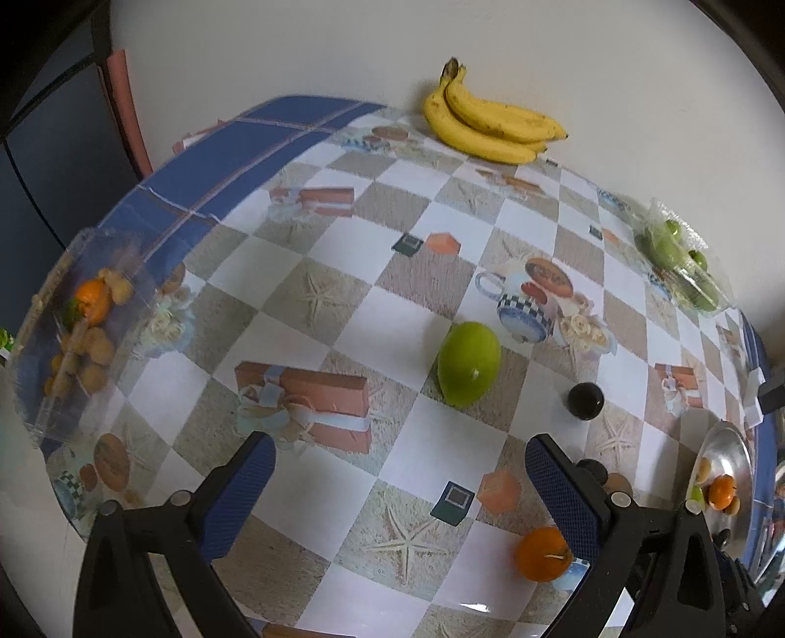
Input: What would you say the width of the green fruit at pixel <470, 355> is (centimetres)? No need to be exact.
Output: approx. 4 cm
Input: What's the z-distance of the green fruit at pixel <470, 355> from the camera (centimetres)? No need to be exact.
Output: approx. 17 cm
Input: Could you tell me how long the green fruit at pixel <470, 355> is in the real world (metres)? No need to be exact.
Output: approx. 0.05 m
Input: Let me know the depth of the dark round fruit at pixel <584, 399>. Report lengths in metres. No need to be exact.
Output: approx. 0.18 m
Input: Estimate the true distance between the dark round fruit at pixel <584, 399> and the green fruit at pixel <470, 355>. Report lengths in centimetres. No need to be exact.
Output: approx. 10 cm
